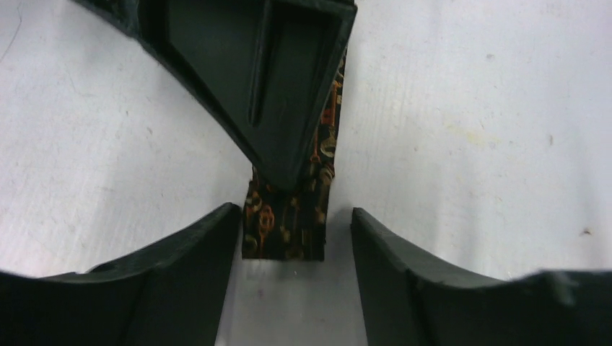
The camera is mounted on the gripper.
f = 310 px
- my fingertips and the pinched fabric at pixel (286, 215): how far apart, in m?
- 0.010 m
